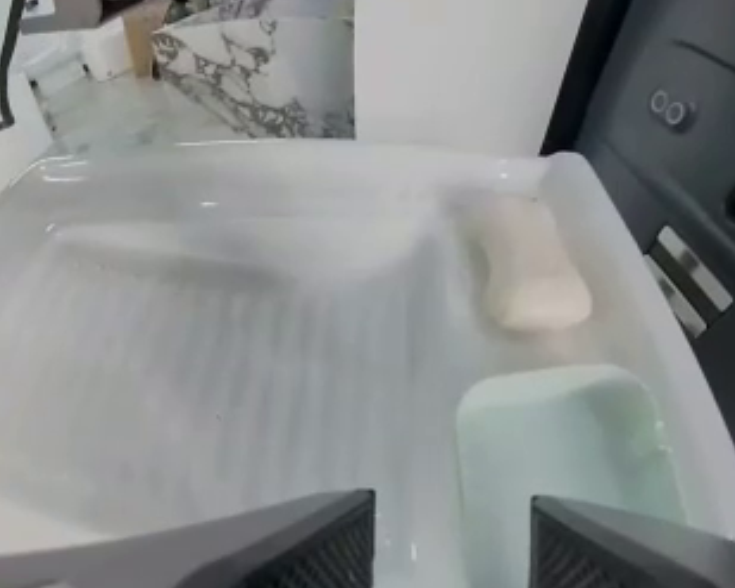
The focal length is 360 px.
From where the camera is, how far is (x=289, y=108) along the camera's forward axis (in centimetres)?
70.8

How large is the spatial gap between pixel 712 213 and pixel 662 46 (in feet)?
0.576

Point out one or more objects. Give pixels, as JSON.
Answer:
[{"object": "white sink", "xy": [139, 363]}, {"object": "pale green soap dish", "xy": [572, 479]}]

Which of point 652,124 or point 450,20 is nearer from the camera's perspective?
point 652,124

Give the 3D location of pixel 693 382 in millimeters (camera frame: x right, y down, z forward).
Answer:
(139, 37, 111)

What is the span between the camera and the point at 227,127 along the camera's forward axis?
748 mm

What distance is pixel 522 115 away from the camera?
0.385 meters

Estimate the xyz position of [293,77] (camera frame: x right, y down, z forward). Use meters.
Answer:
(-0.155, -0.415, 0.659)

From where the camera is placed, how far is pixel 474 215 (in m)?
0.217

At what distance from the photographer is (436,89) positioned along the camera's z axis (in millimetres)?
380

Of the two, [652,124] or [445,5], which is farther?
[445,5]

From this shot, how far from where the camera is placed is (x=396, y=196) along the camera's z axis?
9.32 inches

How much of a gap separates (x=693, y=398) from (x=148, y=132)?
1.009m

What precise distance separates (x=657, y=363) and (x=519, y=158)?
17.5cm

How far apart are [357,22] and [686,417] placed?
17.14 inches

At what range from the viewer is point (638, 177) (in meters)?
0.300

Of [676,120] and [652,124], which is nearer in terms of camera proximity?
[676,120]

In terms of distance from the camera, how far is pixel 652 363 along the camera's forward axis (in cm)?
12.6
